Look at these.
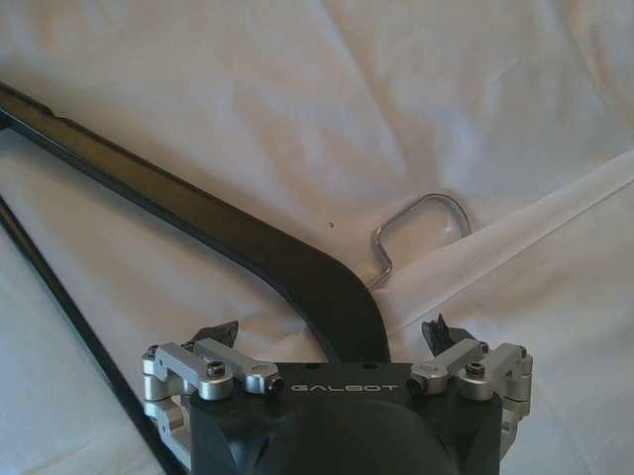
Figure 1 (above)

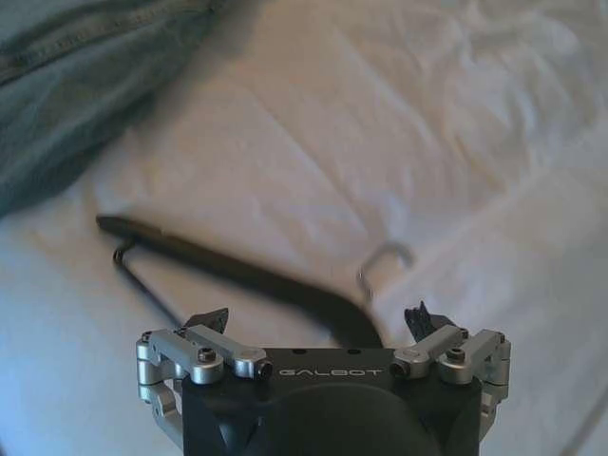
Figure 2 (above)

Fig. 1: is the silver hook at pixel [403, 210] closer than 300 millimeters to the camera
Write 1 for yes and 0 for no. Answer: 1
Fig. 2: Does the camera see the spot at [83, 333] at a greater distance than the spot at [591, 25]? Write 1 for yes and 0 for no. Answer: 0
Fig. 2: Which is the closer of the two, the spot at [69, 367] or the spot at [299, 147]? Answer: the spot at [69, 367]
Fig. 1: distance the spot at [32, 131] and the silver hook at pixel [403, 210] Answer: 211 millimeters
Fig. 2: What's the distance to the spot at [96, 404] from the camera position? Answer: 277 millimeters
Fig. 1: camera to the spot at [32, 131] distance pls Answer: 199 millimeters
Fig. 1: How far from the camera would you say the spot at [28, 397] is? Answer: 189 millimeters
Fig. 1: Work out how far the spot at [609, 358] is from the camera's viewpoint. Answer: 219 millimeters
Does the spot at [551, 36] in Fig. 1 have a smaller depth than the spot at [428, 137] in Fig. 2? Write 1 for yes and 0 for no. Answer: 1
